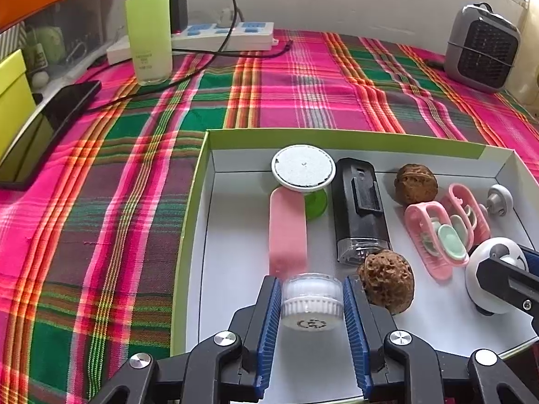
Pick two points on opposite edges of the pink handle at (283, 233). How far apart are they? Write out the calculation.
True span ≈ 1.8 cm
Edge pixels: (268, 233), (306, 233)
Span in the image = 306 - 268 = 38 px
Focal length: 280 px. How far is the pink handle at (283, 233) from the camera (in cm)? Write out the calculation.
Depth = focal length · true span / span in the image = 280 · 1.8 / 38 = 13.3 cm
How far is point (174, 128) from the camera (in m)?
0.21
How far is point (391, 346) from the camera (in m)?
0.07
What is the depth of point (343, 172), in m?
0.17
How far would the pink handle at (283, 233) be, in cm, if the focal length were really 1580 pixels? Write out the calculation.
Depth = focal length · true span / span in the image = 1580 · 1.8 / 38 = 74.8 cm
